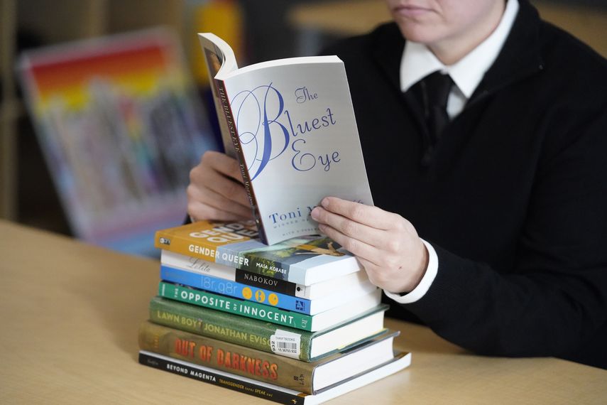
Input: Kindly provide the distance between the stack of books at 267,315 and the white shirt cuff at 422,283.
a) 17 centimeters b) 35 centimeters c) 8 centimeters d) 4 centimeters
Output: a
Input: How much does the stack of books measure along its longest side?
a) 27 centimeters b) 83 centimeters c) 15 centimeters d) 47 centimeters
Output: a
